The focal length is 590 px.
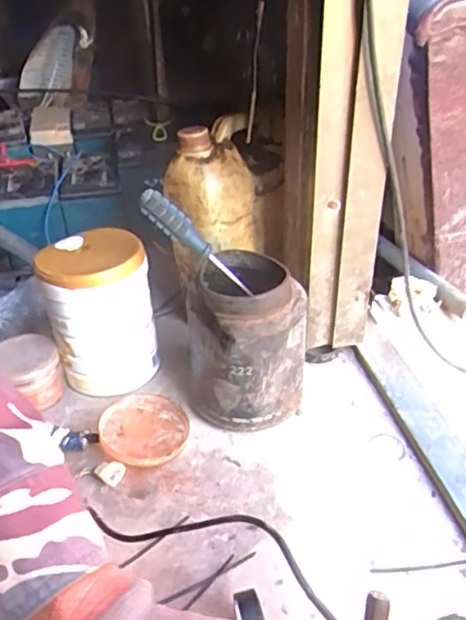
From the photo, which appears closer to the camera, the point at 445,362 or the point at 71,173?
the point at 445,362

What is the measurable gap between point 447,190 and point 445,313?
0.187 meters

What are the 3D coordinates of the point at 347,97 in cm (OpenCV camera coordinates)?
(11.3, -20.9, 58.5)

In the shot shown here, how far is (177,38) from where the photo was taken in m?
1.076

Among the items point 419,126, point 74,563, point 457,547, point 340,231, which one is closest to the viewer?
point 74,563

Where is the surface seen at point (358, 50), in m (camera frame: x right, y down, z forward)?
(0.116, -0.240, 0.550)

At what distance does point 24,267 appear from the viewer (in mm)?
927

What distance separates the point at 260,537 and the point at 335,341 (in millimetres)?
287

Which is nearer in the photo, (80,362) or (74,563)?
(74,563)

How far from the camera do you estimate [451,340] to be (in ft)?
2.782

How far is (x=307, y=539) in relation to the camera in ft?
1.839

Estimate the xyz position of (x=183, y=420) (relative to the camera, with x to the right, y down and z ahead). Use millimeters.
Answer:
(-59, 131, 694)

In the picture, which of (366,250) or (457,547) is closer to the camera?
(457,547)

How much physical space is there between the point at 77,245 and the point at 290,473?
1.213ft

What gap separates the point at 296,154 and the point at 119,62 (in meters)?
1.025

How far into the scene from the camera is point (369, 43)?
21.13 inches

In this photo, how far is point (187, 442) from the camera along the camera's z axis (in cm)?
66.8

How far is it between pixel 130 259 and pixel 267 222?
0.688 ft

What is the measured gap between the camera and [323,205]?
0.650 meters

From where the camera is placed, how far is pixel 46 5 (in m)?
1.492

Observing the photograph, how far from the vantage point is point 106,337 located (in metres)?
0.714

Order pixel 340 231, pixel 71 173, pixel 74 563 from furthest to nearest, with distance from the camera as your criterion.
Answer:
pixel 71 173 > pixel 340 231 > pixel 74 563

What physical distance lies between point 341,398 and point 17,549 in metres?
0.505
